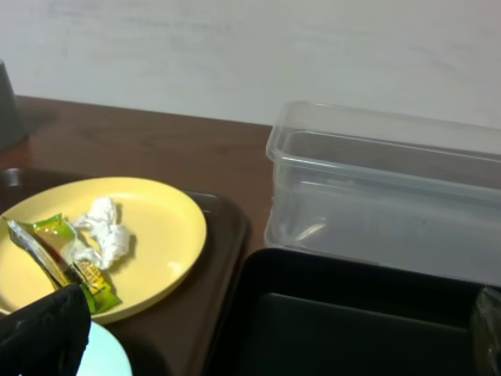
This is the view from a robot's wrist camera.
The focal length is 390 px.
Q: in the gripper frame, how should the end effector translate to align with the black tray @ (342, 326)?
5.2 cm right / 15.4 cm down
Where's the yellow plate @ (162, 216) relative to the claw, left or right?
left
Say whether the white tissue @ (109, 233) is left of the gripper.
yes
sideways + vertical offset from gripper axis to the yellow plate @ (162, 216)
11.2 cm left / 12.1 cm down
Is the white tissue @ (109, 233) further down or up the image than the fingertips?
up
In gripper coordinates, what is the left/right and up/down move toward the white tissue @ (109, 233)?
14.4 cm left / 10.9 cm down
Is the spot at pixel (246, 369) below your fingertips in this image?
yes
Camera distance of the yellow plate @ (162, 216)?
approximately 38.2 cm
